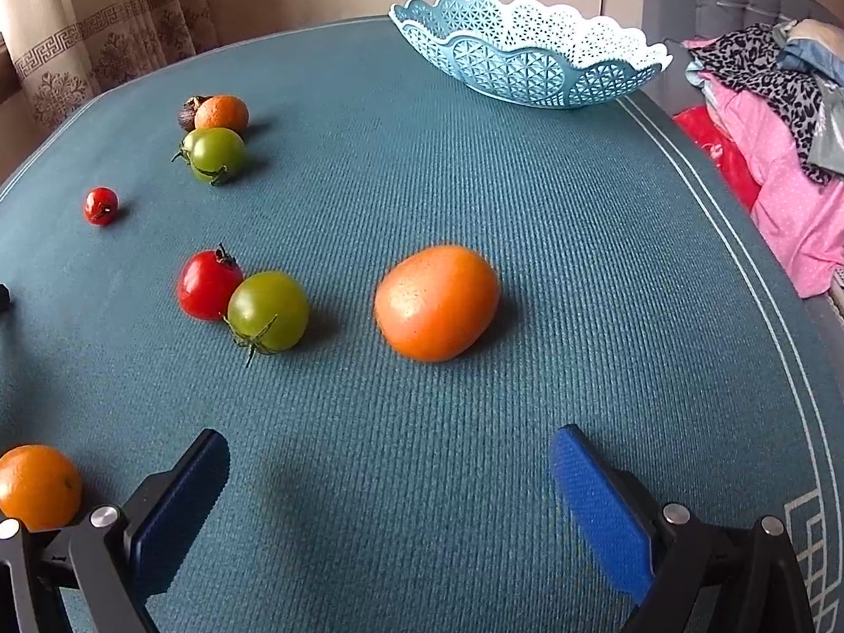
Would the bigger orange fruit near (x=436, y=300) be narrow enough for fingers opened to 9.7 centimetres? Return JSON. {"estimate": true}
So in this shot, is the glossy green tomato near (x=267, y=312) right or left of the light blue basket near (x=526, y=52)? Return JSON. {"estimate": "left"}
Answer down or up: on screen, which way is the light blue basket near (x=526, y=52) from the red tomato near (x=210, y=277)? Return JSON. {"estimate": "up"}
